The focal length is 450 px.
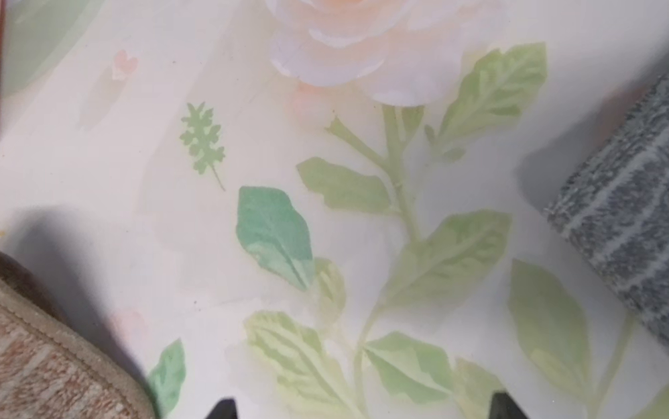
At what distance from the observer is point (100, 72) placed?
0.819 feet

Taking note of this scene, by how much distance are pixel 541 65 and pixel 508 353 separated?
4.39 inches

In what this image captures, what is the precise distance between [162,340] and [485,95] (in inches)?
7.17

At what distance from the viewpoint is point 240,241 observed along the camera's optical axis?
0.22 metres

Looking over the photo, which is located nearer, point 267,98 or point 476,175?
point 476,175

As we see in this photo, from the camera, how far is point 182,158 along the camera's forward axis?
0.754 feet

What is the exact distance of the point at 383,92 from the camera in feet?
0.67

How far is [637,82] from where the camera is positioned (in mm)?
176

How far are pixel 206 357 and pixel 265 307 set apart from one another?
0.04 metres

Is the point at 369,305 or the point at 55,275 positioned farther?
the point at 55,275

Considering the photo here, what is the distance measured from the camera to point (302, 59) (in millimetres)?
217

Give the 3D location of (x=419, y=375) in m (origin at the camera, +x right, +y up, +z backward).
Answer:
(0.035, -0.061, -0.191)

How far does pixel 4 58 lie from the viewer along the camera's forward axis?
0.883 feet

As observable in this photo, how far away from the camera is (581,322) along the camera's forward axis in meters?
0.18

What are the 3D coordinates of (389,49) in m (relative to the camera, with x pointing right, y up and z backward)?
(0.027, 0.071, -0.206)

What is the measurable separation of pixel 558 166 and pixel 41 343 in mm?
228

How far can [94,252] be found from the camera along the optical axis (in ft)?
0.78

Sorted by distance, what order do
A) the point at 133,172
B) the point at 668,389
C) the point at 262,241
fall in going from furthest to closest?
1. the point at 133,172
2. the point at 262,241
3. the point at 668,389

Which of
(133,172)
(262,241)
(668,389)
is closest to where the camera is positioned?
(668,389)

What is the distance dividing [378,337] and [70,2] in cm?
24.9

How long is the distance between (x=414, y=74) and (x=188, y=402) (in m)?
0.17

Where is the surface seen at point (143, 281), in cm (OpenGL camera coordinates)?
(-9.3, -3.1, -22.9)

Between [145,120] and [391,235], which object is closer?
[391,235]
